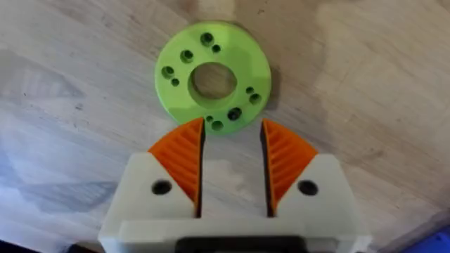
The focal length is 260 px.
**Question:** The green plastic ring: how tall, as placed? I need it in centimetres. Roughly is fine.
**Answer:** 2 cm.

